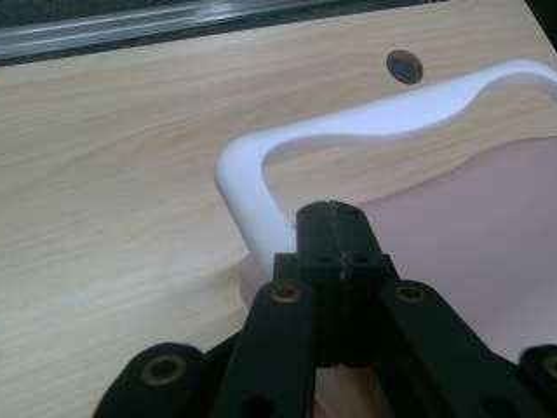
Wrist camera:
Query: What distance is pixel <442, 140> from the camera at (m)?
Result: About 0.429 metres.
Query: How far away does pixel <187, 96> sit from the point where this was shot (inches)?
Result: About 15.1 inches.
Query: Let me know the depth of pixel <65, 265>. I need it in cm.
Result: About 31.6 centimetres.
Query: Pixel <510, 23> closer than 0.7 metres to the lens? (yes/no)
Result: Yes.
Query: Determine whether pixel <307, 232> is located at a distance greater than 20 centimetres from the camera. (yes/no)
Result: No.
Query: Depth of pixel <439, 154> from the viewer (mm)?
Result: About 422 millimetres.
